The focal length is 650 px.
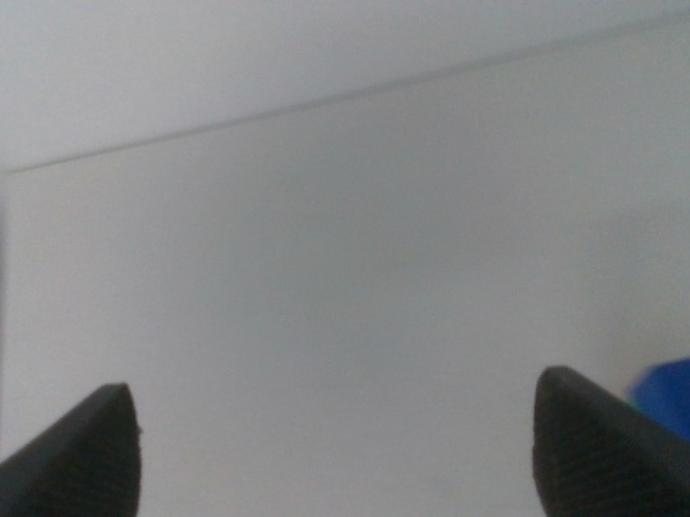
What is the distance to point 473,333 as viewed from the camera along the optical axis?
46.9 centimetres

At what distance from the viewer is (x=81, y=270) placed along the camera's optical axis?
0.527 m

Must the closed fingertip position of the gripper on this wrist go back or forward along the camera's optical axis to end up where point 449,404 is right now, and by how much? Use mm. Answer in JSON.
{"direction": "forward", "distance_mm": 330}

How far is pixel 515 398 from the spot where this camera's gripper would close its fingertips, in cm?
35.1

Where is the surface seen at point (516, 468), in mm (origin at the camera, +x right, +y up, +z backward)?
(111, -136, -427)

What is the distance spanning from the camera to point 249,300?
1.633ft

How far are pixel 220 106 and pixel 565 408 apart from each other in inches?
19.72

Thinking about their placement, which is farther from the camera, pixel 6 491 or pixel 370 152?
pixel 370 152

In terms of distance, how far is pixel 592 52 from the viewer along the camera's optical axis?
572mm

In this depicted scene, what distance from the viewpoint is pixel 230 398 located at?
1.533 feet

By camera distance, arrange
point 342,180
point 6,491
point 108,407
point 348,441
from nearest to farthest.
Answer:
point 6,491
point 108,407
point 348,441
point 342,180

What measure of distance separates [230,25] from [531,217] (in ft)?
0.885

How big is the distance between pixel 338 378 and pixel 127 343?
0.166m

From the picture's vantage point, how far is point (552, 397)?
0.111 meters

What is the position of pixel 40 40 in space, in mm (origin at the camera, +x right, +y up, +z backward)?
(-218, 156, -463)

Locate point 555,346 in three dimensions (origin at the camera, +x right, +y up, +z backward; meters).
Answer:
(0.146, -0.061, -0.459)

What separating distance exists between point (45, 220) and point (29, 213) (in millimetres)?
18

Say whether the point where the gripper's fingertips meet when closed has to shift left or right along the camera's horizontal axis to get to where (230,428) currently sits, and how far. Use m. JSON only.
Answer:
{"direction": "left", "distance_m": 0.081}

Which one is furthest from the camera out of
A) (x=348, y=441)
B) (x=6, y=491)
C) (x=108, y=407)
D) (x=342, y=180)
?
(x=342, y=180)

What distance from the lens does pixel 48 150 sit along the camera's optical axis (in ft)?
1.857

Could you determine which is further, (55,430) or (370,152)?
(370,152)

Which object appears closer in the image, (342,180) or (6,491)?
(6,491)

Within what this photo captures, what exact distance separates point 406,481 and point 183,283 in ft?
0.738

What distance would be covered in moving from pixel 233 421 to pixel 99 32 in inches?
11.66

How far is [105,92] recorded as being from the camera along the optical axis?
0.520 meters

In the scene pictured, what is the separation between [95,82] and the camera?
0.509 metres

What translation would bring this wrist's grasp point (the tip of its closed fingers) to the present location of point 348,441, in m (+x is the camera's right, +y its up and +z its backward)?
(0.002, -0.094, -0.327)
